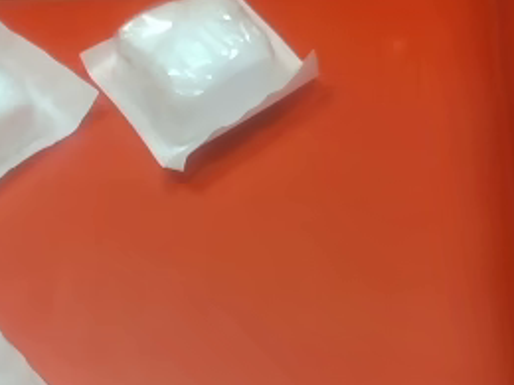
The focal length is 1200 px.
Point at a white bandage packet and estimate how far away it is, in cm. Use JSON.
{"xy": [194, 66], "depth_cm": 44.9}
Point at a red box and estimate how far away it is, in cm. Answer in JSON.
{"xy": [341, 352], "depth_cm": 41.1}
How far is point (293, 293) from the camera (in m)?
0.425
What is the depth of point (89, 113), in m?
0.476
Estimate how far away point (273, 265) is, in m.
0.432
